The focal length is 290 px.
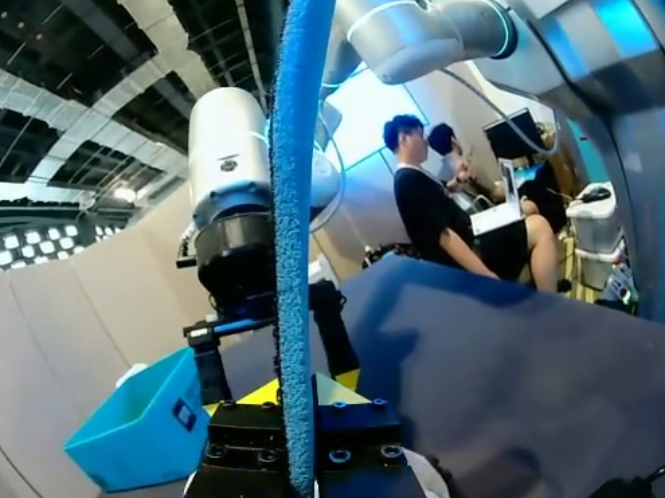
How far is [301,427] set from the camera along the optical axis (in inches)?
2.30

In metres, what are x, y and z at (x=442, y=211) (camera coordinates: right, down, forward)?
(0.512, -0.177, 1.245)

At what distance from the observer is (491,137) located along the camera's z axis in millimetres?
2141

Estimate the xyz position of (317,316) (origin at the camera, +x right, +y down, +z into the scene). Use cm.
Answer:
(-1.2, 5.5, 22.7)

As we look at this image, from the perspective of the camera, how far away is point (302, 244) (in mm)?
58

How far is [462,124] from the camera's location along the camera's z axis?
2220 millimetres

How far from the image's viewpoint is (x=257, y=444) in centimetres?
6.6

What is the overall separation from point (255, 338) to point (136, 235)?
2.185 metres

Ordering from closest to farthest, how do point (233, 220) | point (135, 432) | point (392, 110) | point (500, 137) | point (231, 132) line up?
1. point (233, 220)
2. point (231, 132)
3. point (135, 432)
4. point (392, 110)
5. point (500, 137)

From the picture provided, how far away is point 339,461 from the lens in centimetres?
6.0

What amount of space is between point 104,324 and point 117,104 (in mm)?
3816

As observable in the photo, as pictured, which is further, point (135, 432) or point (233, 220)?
point (135, 432)

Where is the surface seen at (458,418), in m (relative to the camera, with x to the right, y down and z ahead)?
(0.148, 0.186, 0.257)

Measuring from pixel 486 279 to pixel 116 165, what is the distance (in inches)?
274.67

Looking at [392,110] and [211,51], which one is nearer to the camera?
[392,110]

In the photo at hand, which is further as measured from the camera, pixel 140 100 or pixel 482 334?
pixel 140 100

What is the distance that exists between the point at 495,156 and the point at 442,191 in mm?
1429

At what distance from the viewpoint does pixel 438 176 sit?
184.5 cm

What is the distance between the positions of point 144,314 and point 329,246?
5.792ft

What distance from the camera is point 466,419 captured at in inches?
9.74

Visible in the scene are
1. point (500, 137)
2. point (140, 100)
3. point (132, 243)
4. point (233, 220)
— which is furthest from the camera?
point (140, 100)

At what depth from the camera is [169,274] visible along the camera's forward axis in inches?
93.58

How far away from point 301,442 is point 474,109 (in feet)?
9.669
